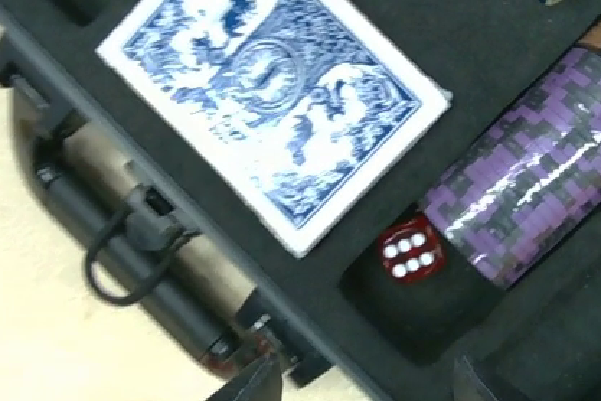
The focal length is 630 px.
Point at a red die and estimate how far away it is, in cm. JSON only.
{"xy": [410, 248], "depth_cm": 20.4}
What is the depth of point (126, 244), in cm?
24.1
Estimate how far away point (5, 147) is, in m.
0.265
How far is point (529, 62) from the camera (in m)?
0.189
